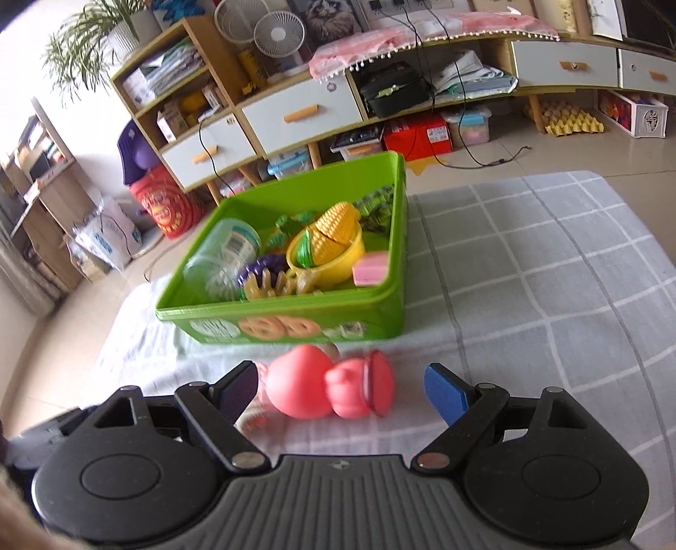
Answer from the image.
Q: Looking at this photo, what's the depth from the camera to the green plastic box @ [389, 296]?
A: around 196 millimeters
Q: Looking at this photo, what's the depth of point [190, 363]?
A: around 307 millimeters
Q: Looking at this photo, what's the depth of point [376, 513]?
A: around 43 millimeters
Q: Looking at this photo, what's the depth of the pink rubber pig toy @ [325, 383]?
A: around 198 millimeters
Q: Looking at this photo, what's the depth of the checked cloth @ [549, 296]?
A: around 213 millimeters
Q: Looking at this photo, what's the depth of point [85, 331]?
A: around 1247 millimeters
